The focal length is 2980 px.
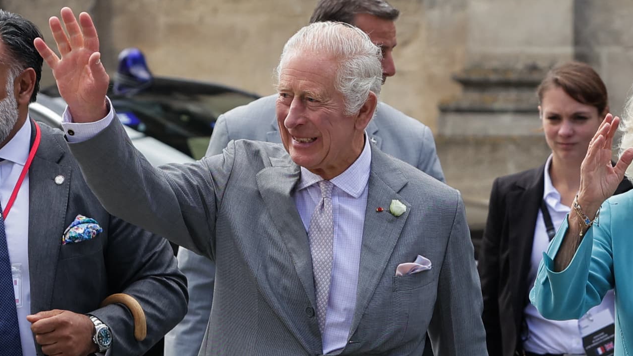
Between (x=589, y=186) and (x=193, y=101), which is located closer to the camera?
(x=589, y=186)

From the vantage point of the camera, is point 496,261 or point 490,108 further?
point 490,108

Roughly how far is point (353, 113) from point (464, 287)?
664 millimetres

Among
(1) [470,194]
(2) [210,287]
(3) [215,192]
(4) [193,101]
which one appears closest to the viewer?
(3) [215,192]

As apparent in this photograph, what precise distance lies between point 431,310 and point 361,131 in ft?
1.68

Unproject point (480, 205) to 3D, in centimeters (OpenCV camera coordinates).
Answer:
(91, 15, 1649)

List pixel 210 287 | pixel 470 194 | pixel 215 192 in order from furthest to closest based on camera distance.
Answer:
pixel 470 194 > pixel 210 287 > pixel 215 192

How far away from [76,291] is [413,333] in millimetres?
1181

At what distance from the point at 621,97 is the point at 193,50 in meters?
4.03

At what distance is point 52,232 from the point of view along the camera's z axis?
27.6ft

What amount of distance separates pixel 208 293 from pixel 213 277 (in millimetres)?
76

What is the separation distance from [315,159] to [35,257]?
1.06m

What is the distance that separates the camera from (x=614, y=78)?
2386cm

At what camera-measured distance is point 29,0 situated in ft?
86.2

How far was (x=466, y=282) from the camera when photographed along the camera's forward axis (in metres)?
8.08

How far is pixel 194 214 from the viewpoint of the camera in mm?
7656

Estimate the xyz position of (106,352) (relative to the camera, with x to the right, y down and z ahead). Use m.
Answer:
(-0.59, 0.49, 8.35)

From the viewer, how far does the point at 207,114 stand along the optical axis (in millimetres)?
15840

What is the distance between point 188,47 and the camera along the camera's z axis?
84.8ft

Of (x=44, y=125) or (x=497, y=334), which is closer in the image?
(x=44, y=125)

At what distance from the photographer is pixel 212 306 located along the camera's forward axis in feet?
27.6

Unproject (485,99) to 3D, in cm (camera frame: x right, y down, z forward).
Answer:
(134, -62, 2351)

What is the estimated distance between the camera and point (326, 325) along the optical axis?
763cm
